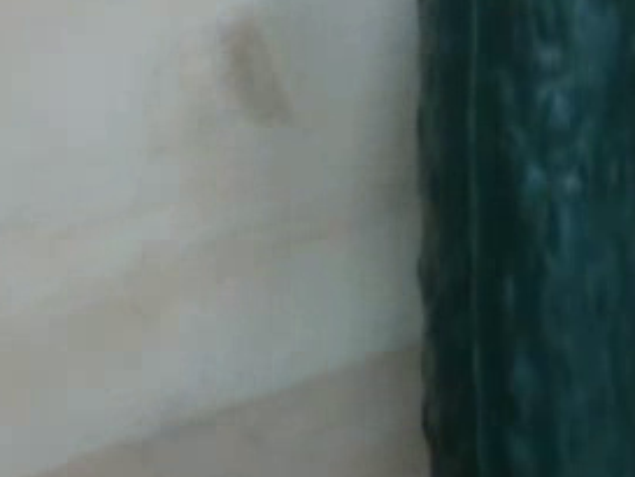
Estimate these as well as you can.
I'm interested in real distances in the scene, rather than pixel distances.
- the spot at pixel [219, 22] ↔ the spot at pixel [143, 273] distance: 5.0 centimetres.
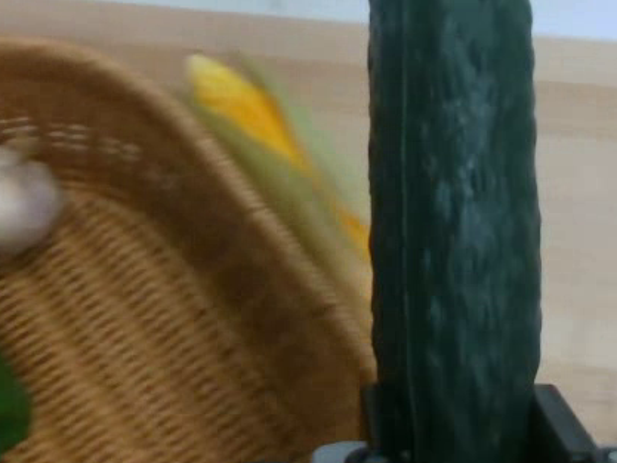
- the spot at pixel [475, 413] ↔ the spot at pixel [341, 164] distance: 21.3 centimetres.
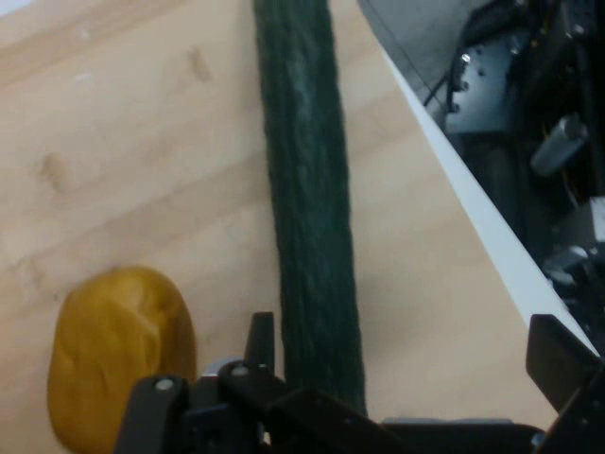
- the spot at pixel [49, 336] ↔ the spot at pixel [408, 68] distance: 70.8 centimetres.
